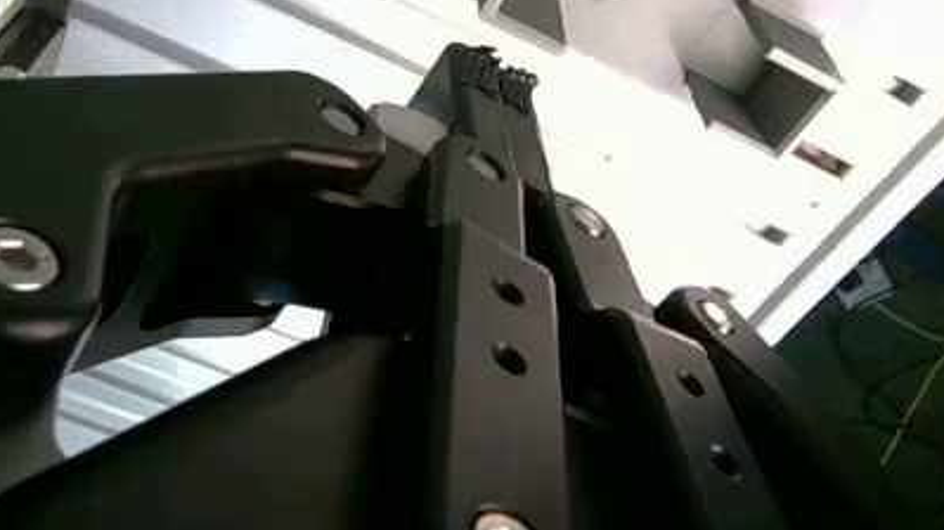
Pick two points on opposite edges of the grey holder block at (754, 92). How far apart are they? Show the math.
Actual size ≈ 4.4 cm
Edges: (727, 129), (803, 29)
Size in the image = sqrt((803 - 727)^2 + (129 - 29)^2) = 126 px
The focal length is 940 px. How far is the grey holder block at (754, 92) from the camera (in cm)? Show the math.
Depth = focal length * actual size / size in the image = 940 * 4.4 / 126 = 32.8 cm
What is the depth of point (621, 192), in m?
0.406
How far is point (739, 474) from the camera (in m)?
0.093
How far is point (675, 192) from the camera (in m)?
0.405
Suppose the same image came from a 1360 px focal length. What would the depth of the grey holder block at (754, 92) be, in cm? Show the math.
Depth = focal length * actual size / size in the image = 1360 * 4.4 / 126 = 47.5 cm
